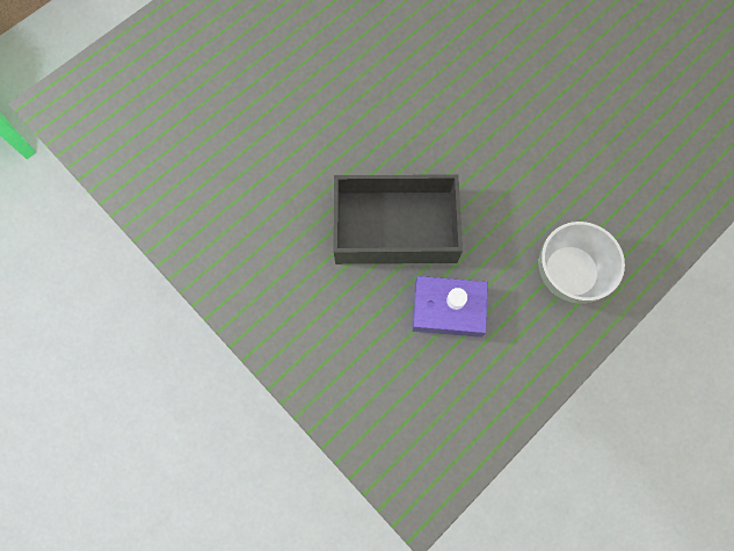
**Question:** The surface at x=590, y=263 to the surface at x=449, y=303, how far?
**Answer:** 8 inches.

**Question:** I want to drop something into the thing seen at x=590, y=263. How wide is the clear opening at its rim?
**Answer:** 4 inches.

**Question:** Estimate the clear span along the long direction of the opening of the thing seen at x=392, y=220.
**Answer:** 6 inches.

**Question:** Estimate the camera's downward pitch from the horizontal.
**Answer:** 73 deg.

